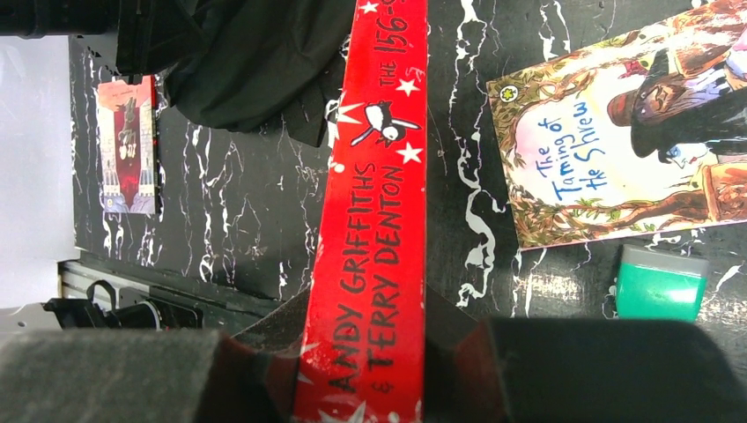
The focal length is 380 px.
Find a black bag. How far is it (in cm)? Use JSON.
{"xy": [276, 39], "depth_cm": 35.1}
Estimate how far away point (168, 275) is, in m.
0.535
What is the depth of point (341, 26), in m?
0.349
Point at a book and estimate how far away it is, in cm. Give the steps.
Location: (621, 116)
Edges: (616, 37), (644, 233)
Apparent size = sqrt((644 - 616)**2 + (233 - 37)**2) = 198 px
Physical size ~ 13.0 cm
Distance from the camera = focal length * physical size / apparent size = 380 * 13.0 / 198 = 24.9 cm
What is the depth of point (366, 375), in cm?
7.1
